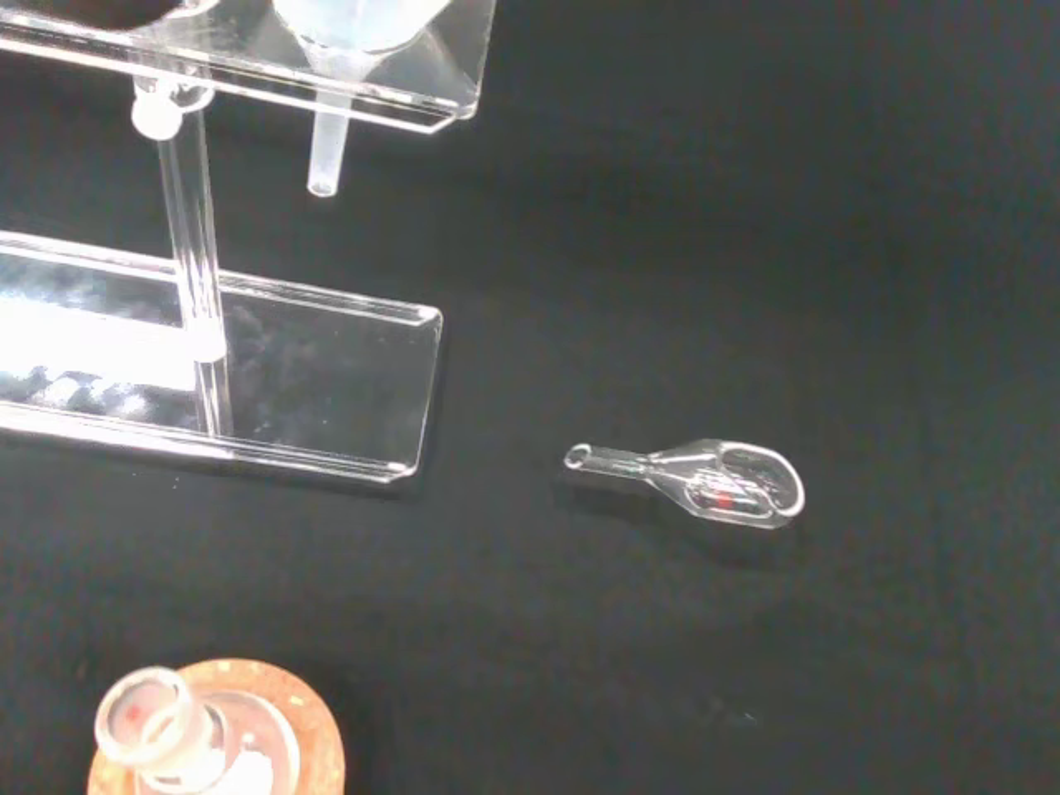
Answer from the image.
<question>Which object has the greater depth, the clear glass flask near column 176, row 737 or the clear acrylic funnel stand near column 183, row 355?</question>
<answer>clear acrylic funnel stand</answer>
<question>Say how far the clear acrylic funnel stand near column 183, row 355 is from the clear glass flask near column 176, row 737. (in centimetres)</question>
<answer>21.0</answer>
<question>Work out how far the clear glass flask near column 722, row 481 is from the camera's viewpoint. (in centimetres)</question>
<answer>44.6</answer>
